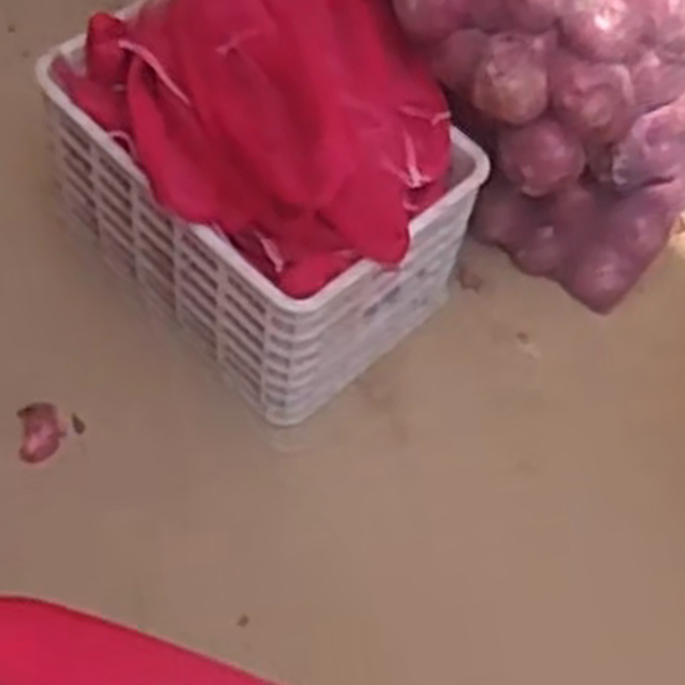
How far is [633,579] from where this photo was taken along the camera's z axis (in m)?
1.661

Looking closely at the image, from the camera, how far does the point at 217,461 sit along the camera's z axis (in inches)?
63.94

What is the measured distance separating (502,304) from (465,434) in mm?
194

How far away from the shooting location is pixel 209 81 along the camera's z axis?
1504mm

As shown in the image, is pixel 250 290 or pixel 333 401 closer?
pixel 250 290

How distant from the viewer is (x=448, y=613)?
1642 millimetres

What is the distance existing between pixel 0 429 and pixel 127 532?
0.690ft

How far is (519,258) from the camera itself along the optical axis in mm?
1798

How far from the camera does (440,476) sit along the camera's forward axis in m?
1.690

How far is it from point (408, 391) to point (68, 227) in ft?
1.705

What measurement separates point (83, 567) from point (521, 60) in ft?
2.672

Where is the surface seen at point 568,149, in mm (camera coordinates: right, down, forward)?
(270, -231, 1520)

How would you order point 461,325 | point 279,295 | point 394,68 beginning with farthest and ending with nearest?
point 461,325 → point 394,68 → point 279,295

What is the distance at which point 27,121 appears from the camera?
1.843 metres

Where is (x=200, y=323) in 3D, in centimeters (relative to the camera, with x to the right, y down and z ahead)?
(-18.4, -2.5, 163.3)

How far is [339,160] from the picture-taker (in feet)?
4.691

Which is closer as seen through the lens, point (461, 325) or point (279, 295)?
point (279, 295)

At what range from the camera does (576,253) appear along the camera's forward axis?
5.769 ft

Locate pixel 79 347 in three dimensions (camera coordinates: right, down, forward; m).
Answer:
(-0.347, 0.006, 1.664)

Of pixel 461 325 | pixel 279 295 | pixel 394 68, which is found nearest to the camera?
pixel 279 295

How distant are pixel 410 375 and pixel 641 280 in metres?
0.350

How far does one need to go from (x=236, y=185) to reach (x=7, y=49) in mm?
673

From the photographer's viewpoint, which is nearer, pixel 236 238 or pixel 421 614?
pixel 236 238
